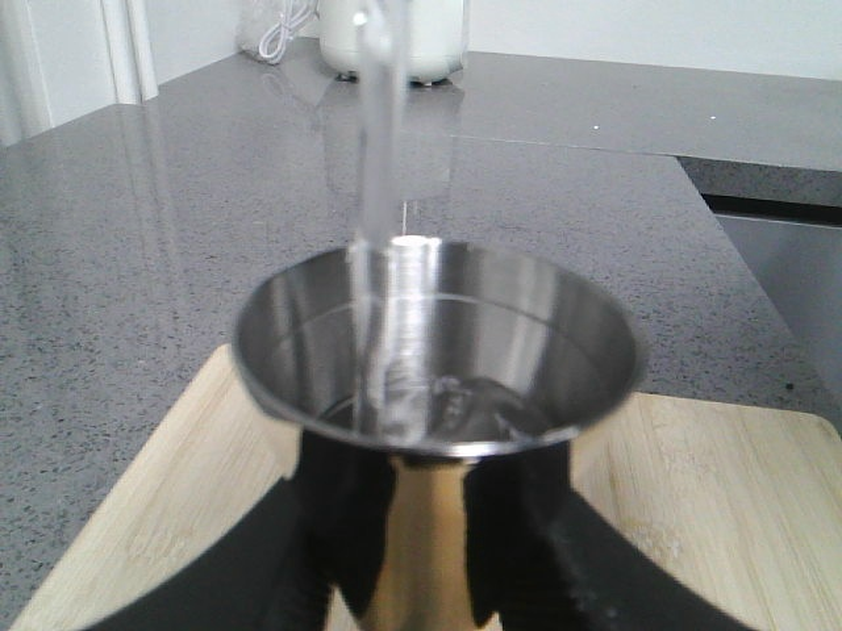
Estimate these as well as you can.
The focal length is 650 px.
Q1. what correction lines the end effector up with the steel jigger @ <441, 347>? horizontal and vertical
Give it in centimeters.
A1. 0.3 to the right, 3.0 up

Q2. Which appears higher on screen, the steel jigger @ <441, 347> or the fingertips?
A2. the steel jigger @ <441, 347>

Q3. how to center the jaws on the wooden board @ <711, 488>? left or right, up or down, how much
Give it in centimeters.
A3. 11.1 to the right, 8.6 down

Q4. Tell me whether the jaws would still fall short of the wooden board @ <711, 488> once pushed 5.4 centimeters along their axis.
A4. yes

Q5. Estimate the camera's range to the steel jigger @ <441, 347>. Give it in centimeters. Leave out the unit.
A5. 9.6

